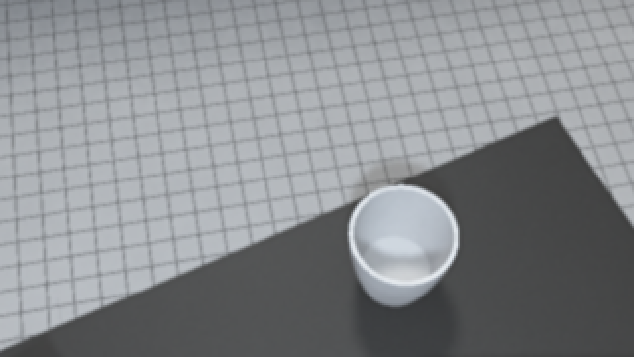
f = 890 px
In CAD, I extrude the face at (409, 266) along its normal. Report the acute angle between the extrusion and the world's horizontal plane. 90 deg
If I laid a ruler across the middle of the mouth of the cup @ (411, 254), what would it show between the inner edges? 0.05 meters
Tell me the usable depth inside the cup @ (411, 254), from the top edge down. 0.05 meters
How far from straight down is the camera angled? 29 deg
